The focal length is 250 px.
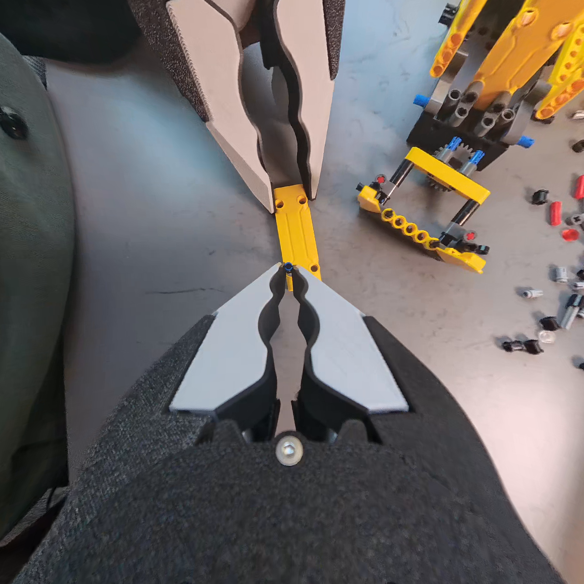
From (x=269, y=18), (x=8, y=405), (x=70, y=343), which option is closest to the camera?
(x=269, y=18)

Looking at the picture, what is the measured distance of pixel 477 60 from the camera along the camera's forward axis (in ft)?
0.51

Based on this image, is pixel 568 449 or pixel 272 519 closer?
pixel 272 519

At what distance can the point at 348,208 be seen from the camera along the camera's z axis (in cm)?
17.6

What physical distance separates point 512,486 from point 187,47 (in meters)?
0.30

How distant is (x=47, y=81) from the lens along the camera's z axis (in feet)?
0.64

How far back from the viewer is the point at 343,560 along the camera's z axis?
3.8 centimetres

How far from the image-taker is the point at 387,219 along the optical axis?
158 millimetres

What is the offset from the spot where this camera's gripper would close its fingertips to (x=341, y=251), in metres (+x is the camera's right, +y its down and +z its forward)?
(0.035, -0.014, 0.021)

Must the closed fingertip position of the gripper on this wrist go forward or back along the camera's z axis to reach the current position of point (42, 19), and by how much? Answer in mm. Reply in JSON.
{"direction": "forward", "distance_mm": 25}

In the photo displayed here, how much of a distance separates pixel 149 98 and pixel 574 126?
1.030 feet

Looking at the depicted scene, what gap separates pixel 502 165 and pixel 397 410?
205 mm

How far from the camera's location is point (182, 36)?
0.344 ft

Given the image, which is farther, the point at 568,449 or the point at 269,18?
the point at 568,449

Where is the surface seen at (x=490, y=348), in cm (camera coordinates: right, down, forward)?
(13.3, 3.8, 16.4)

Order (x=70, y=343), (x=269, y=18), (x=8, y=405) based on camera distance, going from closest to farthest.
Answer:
(x=269, y=18), (x=8, y=405), (x=70, y=343)

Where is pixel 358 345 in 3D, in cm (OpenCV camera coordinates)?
(2.2, 1.8, 8.2)

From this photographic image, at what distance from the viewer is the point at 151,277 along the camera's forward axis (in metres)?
0.18

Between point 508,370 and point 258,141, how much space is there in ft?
0.70

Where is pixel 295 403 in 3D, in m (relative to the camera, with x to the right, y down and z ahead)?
(0.002, 0.075, 0.166)

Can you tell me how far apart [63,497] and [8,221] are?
0.19 metres

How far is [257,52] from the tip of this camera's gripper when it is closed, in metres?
0.18

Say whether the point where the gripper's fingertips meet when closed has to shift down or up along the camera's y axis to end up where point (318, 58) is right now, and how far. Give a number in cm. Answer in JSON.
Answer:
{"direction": "up", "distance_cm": 10.4}

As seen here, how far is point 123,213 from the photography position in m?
0.18

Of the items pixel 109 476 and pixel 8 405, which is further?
pixel 8 405

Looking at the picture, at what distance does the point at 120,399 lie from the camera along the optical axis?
16.9cm

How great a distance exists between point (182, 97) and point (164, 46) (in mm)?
100
